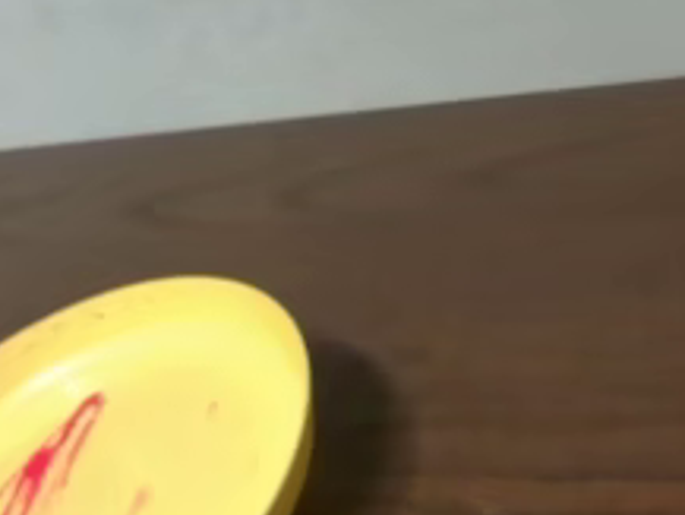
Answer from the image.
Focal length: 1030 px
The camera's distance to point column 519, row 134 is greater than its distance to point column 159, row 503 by 22 centimetres.
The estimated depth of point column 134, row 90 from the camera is 68 centimetres.
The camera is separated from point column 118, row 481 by 36 centimetres.
